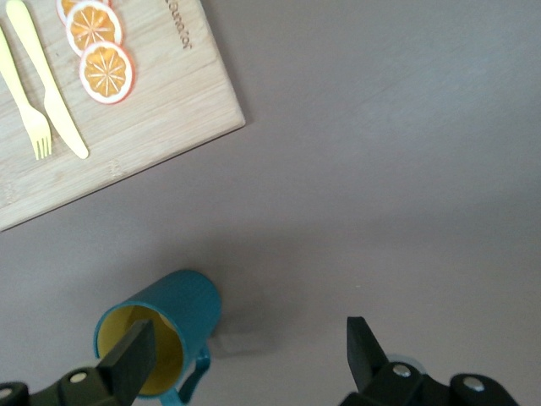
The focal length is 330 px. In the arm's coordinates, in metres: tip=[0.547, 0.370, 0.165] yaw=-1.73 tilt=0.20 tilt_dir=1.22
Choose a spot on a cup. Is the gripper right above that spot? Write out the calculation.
Cup: at (183, 304)
Spot straight below the gripper: (292, 251)
Offset right in the image: about -0.085 m
Offset up in the image: about -0.033 m
Image right, in the arm's axes = (cos(yaw), sin(yaw)) = (cos(-1.73), sin(-1.73)) = (-0.159, -0.987)
Image up, in the arm's axes = (-sin(yaw), cos(yaw)) = (0.987, -0.159)
Move = offset right * image right + offset up * image up = -0.085 * (-0.159, -0.987) + (-0.033) * (0.987, -0.159) = (-0.019, 0.089) m
Goal = tip + move = (0.547, 0.370) + (-0.019, 0.089) = (0.528, 0.459) m
Length of the move = sqrt((-0.019)^2 + 0.089^2) = 0.091 m
Lined up (within 0.02 m)? 0.091 >= 0.02, so no
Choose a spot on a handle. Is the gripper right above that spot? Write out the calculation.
Handle: at (25, 33)
Spot straight below the gripper: (292, 251)
Offset right in the image: about -0.263 m
Offset up in the image: about 0.220 m
Image right, in the arm's axes = (cos(yaw), sin(yaw)) = (cos(-1.73), sin(-1.73)) = (-0.159, -0.987)
Image up, in the arm's axes = (-sin(yaw), cos(yaw)) = (0.987, -0.159)
Move = offset right * image right + offset up * image up = -0.263 * (-0.159, -0.987) + 0.220 * (0.987, -0.159) = (0.259, 0.225) m
Goal = tip + move = (0.547, 0.370) + (0.259, 0.225) = (0.806, 0.595) m
Length of the move = sqrt(0.259^2 + 0.225^2) = 0.343 m
Lined up (within 0.02 m)? 0.343 >= 0.02, so no
